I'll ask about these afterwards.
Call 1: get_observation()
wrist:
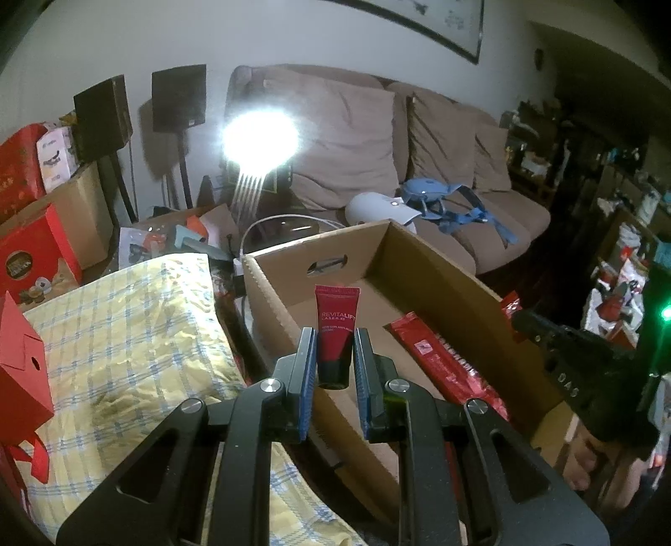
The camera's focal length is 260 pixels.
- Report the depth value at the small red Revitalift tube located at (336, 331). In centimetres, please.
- About 12.2 cm from the camera.
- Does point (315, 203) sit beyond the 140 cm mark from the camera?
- No
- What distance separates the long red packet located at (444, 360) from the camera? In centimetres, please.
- That's 30.9 cm.
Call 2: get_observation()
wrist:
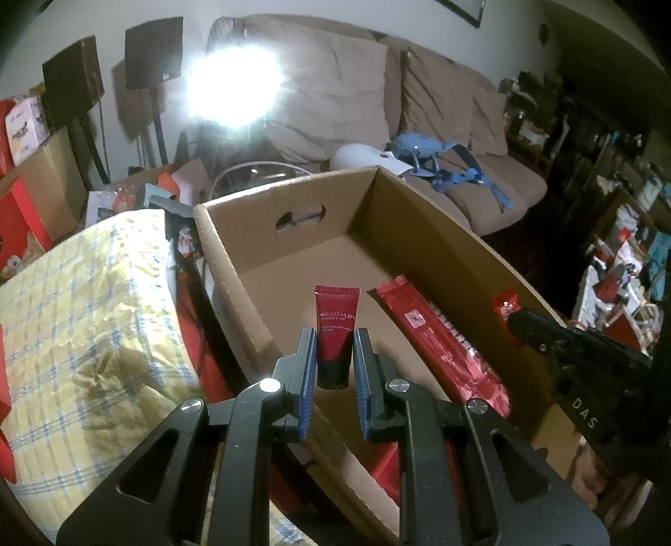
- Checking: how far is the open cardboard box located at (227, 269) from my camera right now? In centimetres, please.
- Depth: 17.2 cm.
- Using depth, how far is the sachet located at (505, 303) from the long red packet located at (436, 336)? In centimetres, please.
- Around 11.6 cm, point to point.
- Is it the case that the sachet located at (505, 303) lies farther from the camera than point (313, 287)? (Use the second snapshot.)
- No
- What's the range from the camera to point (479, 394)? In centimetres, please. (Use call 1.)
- Estimated at 26.5 cm.
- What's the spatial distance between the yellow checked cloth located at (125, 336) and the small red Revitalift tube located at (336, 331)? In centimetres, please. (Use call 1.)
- About 25.1 cm.
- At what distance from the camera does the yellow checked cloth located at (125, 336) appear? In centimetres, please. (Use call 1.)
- 21.0 cm.
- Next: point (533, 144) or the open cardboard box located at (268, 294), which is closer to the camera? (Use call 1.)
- The open cardboard box located at (268, 294) is closest.
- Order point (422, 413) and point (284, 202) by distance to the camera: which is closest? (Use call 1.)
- Should be point (422, 413).
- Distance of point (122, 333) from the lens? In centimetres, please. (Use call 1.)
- It's about 21.1 cm away.
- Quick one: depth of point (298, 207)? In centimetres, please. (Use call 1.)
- Its depth is about 50.9 cm.
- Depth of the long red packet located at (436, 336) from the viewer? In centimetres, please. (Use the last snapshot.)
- 26.8 cm.
